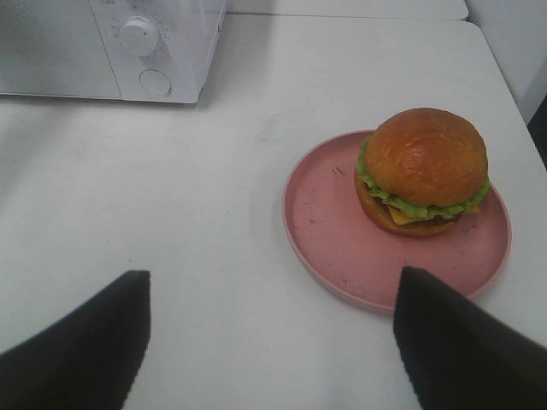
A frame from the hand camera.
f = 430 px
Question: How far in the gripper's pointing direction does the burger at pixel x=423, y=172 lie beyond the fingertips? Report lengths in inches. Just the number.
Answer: 9.2

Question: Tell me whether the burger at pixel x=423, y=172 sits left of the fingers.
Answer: no

